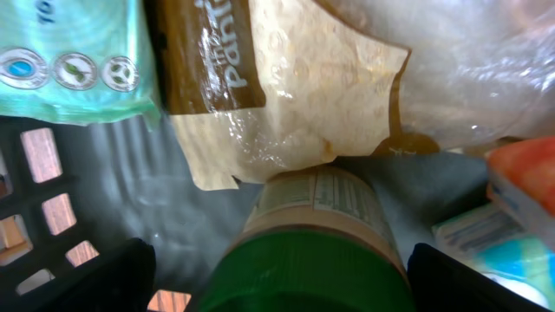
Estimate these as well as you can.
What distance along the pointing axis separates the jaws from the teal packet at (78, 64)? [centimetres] 3.1 cm
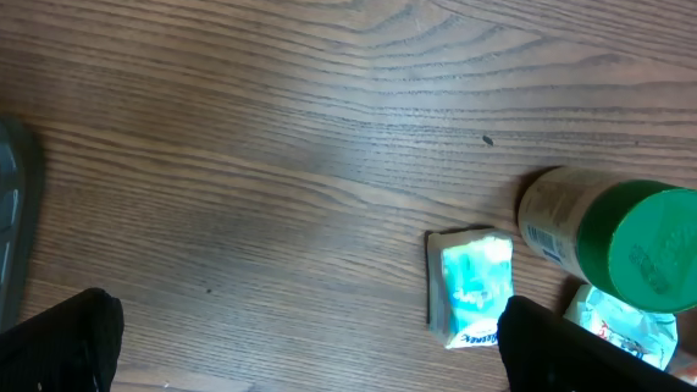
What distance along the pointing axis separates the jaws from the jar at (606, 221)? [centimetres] 9.9 cm
